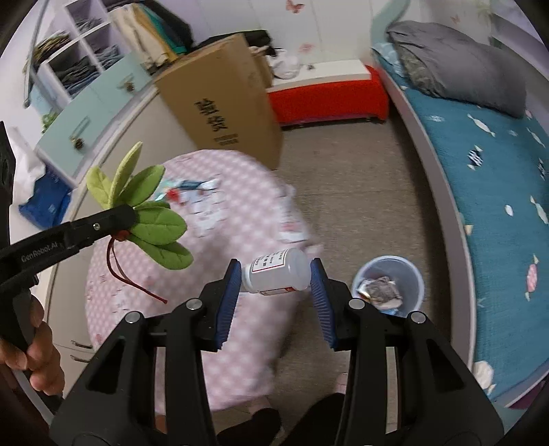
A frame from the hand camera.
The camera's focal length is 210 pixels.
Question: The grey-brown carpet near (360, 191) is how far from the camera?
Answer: Looks like 108.2 cm.

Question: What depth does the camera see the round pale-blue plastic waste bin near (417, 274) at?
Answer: Around 56.0 cm.

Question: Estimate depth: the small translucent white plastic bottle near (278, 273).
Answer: Its depth is about 10.9 cm.

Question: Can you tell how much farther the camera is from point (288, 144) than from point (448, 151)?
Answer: Something like 85.8 cm.

